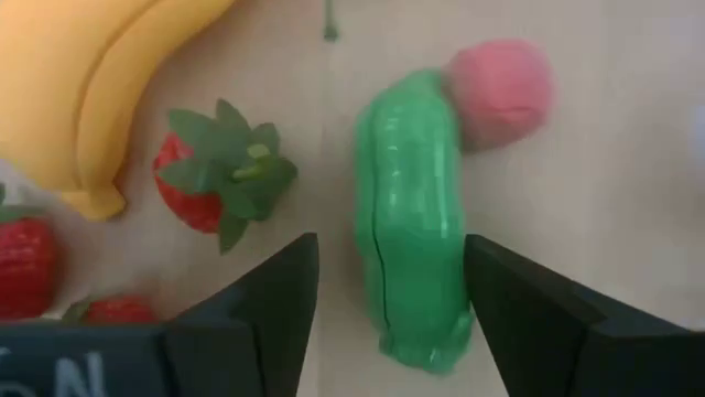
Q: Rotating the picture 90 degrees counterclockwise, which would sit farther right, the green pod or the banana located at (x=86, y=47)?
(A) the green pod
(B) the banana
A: A
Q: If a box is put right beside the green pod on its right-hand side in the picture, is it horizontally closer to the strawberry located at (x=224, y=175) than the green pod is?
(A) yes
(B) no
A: B
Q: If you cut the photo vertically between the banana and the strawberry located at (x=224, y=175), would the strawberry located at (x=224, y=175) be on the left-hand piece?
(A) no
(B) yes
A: A
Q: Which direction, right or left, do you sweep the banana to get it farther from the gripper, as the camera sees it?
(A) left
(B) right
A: A
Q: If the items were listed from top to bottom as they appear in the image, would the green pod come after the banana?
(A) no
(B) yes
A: B
